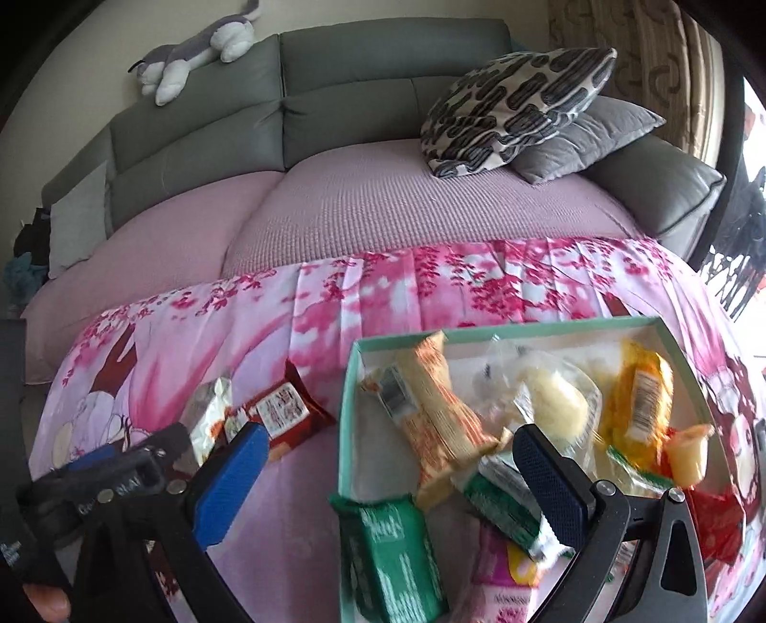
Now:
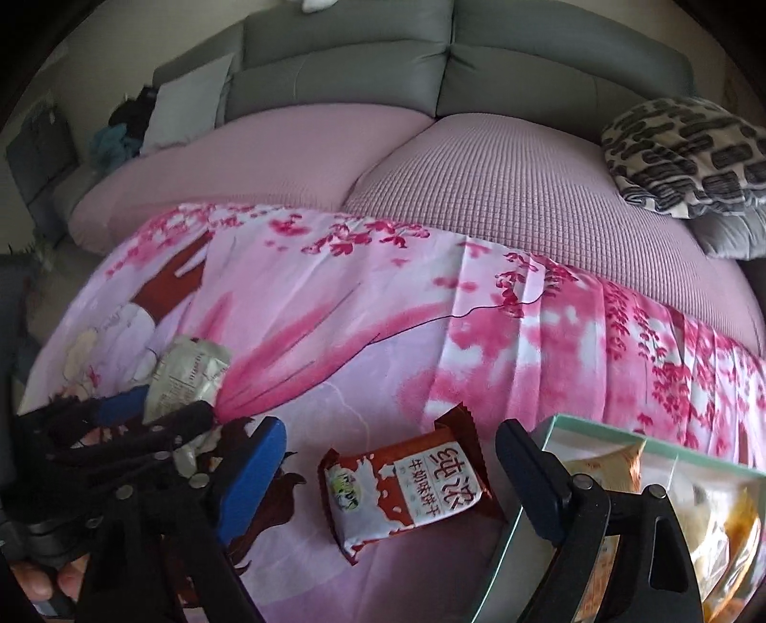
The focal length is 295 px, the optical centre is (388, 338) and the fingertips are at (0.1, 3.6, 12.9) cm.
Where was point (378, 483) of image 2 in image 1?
[249, 419]
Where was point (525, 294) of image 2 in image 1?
[344, 283]
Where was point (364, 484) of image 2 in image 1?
[241, 421]
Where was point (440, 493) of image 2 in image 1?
[282, 414]
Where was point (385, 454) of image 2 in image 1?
[251, 403]
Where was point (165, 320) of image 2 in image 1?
[120, 391]
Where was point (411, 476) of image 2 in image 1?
[266, 409]
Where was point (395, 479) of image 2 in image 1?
[257, 414]
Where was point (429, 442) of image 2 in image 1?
[273, 388]
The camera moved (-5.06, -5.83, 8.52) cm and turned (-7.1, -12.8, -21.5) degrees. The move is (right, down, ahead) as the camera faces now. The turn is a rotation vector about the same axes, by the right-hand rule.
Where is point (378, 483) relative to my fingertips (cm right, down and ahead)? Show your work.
In image 1: (249, 419)
Lens distortion: large, but it mostly cancels out here
With the camera's turn undone = (249, 419) rotated by (7.1, 12.8, 21.5) degrees = (312, 337)
Parallax in y = 337 - 483 = -146 px
Pixels from centre = 337 - 338 = -1 px
Depth = (focal length · move down - pixels from centre · move ahead) / parallax = (295 · (-5.83) - (-1) · 8.52) / (-146) = (-1719.85 - (-8.52)) / (-146) = -1711.33 / (-146) = 11.7 cm
Right of the camera ≈ -0.4 cm
Down from the camera ≈ 6.3 cm
From the fingertips = (right, down, depth) - fingertips = (-0.4, 6.3, 11.7) - (0.1, 3.6, 12.9) = (-0.5, 2.7, -1.2) cm
Between the fingers? no
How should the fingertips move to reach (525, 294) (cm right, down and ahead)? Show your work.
In image 1: (344, 283)
Lens distortion: too large to triangulate
Estimated depth ≈ 19.9 cm
Right of the camera ≈ 10.1 cm
Down from the camera ≈ -3.3 cm
From the fingertips = (right, down, depth) - fingertips = (10.1, -3.3, 19.9) - (0.1, 3.6, 12.9) = (10.0, -6.9, 7.0) cm
Between the fingers? no
